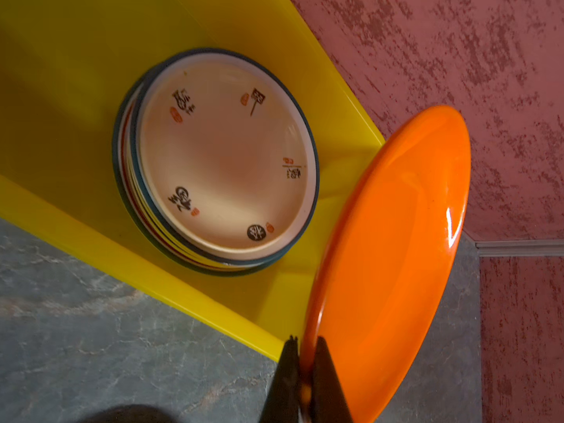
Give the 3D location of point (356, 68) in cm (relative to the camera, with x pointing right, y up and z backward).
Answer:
(10.3, 18.3, -34.9)

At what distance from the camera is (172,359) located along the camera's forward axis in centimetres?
24.1

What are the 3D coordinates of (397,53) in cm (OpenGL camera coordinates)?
(14.4, 18.4, -31.1)

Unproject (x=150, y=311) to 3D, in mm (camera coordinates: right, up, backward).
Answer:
(-109, -78, -235)

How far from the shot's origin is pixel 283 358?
84 mm

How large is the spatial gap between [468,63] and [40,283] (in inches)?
17.82

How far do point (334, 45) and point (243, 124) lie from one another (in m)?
0.17

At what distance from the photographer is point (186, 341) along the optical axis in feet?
0.82

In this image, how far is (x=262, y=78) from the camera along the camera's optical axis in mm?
262

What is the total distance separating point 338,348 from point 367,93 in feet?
1.16

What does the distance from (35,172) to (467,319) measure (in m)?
0.81

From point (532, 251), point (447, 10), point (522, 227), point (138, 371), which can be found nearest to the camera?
point (138, 371)

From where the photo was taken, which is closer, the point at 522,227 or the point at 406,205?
the point at 406,205

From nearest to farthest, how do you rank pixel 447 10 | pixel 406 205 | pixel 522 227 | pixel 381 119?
pixel 406 205 → pixel 447 10 → pixel 381 119 → pixel 522 227

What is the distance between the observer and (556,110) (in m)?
0.31

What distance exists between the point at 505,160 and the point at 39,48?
1.973ft

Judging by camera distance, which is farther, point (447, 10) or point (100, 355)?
point (447, 10)

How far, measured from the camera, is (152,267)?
14.9 centimetres

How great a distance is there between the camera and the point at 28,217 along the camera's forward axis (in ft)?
0.41

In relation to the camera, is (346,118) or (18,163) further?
(346,118)

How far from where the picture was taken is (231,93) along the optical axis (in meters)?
0.25

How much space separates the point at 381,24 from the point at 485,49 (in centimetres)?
12.0

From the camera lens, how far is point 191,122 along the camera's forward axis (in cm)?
22.7
